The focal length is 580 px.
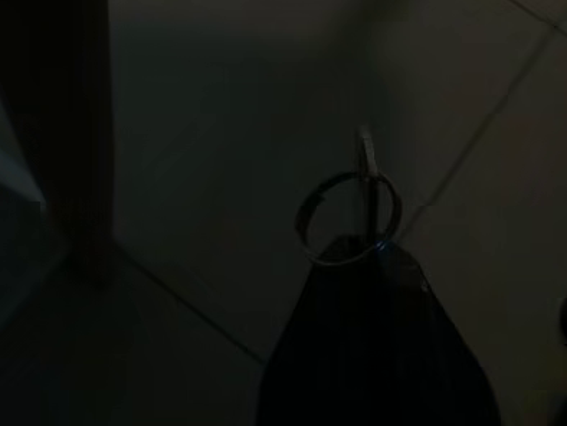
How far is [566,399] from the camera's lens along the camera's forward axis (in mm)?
631

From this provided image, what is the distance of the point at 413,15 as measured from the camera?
29.65 inches

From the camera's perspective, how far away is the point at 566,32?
746 mm

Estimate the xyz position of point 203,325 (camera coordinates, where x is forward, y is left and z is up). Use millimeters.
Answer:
(638, 86, -122)

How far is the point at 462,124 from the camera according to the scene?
71.6 centimetres

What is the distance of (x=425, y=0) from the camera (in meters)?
0.757

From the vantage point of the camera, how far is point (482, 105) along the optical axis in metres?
0.723

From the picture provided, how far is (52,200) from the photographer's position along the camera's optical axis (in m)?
0.347

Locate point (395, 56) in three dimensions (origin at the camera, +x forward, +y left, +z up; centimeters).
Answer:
(74.1, -14.8, 20.6)

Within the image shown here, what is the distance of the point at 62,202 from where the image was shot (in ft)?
1.142

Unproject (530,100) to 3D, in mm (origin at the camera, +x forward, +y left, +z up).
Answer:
(726, -324, 148)

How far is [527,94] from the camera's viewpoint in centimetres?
72.8
